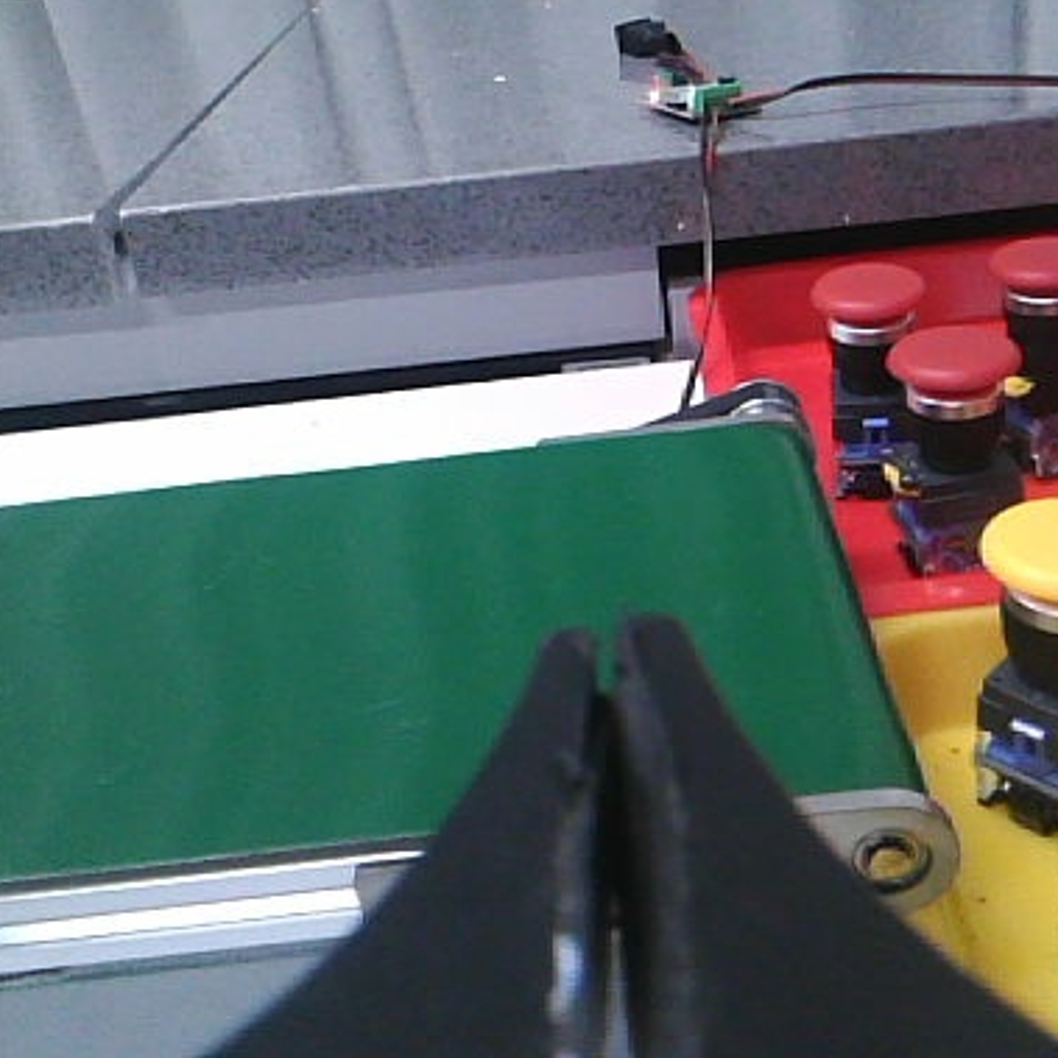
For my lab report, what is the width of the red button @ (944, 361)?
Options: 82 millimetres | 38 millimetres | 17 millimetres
38 millimetres
